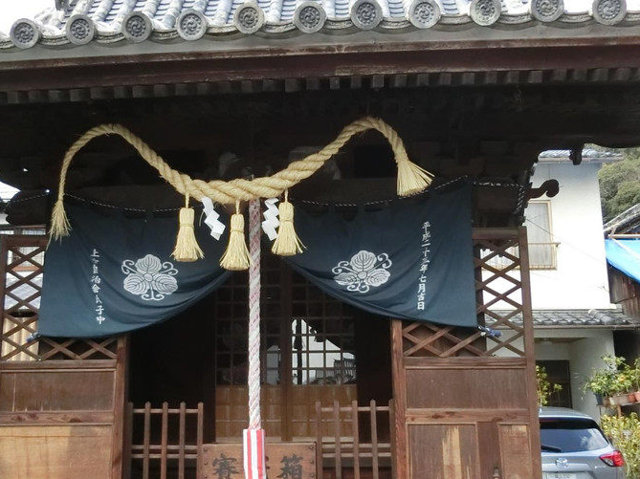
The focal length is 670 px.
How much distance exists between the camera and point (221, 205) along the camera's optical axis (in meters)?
5.47

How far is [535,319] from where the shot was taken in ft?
52.6

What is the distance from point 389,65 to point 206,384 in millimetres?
4275

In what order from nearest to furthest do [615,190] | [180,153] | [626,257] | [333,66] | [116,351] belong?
[333,66]
[116,351]
[180,153]
[626,257]
[615,190]

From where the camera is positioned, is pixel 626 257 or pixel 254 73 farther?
pixel 626 257

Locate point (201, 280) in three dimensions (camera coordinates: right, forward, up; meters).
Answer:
(-0.98, 5.48, -0.34)

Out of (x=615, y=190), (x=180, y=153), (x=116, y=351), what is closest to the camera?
(x=116, y=351)

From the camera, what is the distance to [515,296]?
17.9 m

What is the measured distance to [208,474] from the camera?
17.3ft

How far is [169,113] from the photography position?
547 cm

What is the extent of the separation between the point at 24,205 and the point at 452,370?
4012 millimetres

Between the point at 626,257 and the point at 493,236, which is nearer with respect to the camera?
the point at 493,236

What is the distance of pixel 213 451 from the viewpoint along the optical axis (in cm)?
528

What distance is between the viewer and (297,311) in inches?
286

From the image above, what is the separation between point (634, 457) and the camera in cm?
1295

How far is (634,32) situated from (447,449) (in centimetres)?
317

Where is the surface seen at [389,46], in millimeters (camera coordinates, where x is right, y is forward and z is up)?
(444, 4353, 1236)

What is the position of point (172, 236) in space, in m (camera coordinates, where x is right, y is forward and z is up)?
(-1.25, 5.60, 0.02)

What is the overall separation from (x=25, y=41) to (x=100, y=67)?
19.9 inches

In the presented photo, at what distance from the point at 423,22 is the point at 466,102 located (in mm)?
1199

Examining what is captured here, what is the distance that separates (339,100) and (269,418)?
140 inches

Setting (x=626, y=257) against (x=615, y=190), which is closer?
(x=626, y=257)

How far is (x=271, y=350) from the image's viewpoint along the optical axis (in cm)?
723
